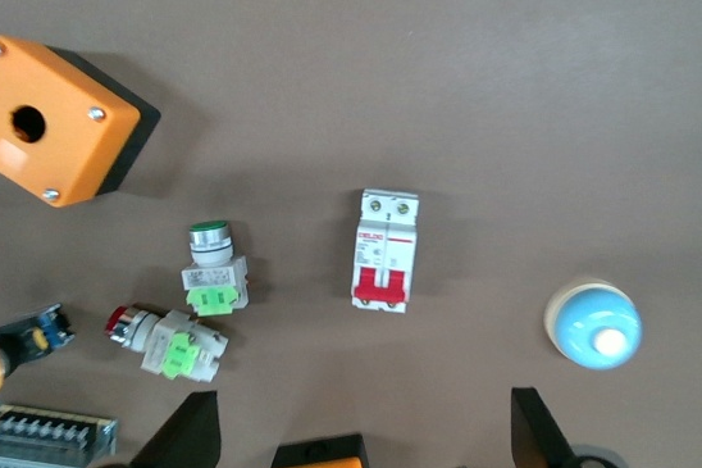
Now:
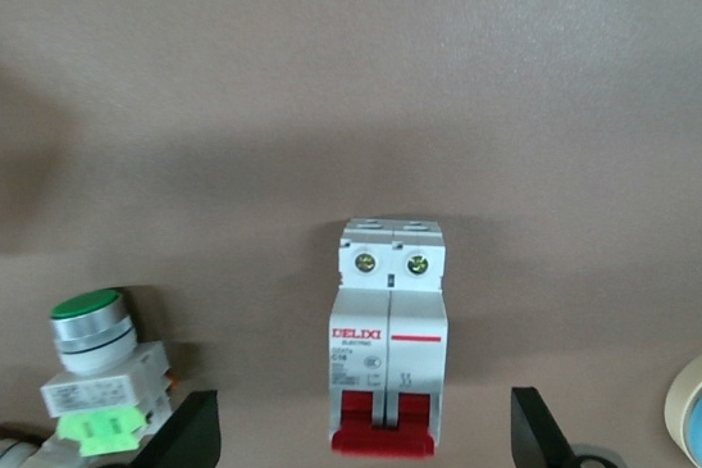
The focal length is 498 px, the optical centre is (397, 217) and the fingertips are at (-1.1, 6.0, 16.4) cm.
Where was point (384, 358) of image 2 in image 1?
[383, 250]
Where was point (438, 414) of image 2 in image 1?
[408, 282]
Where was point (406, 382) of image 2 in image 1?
[393, 264]
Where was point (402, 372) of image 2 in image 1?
[392, 258]
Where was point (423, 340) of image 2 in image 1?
[403, 241]
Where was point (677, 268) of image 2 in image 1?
[554, 230]
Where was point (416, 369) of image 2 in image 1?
[399, 257]
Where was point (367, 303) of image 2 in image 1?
[375, 224]
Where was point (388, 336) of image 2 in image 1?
[386, 238]
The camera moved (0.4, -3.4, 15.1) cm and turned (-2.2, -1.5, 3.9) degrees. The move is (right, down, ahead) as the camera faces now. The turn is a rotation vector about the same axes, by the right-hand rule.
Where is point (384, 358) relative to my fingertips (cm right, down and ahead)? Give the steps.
Match in image 1: (383, 250)
Lens distortion: small
With the camera's turn undone = (383, 250) rotated by (2.2, 1.5, -3.9) degrees = (398, 231)
Shift in y = 231 - 358 = -127 px
Pixels from centre = 231 - 217 = 14 px
Depth = (focal length * move down - pixels from centre * move ahead) / shift = (498 * (-3.4) - 14 * 15.1) / (-127) = (-1693.2 - 211.4) / (-127) = -1904.6 / (-127) = 15.0 cm
Right of the camera = (x - centre x) * depth / focal length = (384 - 397) * 15.0 / 498 = -0.4 cm
Down from the camera = (y - centre y) * depth / focal length = (358 - 217) * 15.0 / 498 = 4.2 cm
Offset = (right, down, depth) - fingertips = (-0.4, 4.2, 15.0) - (-1.1, 6.0, 16.4) = (0.7, -1.8, -1.4) cm
If I closed now, would that point be between the fingertips? no
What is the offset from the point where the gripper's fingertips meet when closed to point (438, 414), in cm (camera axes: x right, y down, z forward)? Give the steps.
Match in image 1: (408, 282)
Lens distortion: small
With the camera's turn undone = (408, 282) rotated by (2.2, 1.5, -3.9) degrees = (425, 261)
Shift in y = 261 - 414 = -153 px
Pixels from centre = 261 - 217 = 44 px
Depth = (focal length * move down - pixels from centre * move ahead) / shift = (498 * (-3.4) - 44 * 15.1) / (-153) = (-1693.2 - 664.4) / (-153) = -2357.6 / (-153) = 15.4 cm
Right of the camera = (x - centre x) * depth / focal length = (438 - 397) * 15.4 / 498 = 1.3 cm
Down from the camera = (y - centre y) * depth / focal length = (414 - 217) * 15.4 / 498 = 6.1 cm
Offset = (right, down, depth) - fingertips = (1.3, 6.1, 15.4) - (-1.1, 6.0, 16.4) = (2.4, 0.1, -1.0) cm
If I closed now, would that point be between the fingertips? maybe
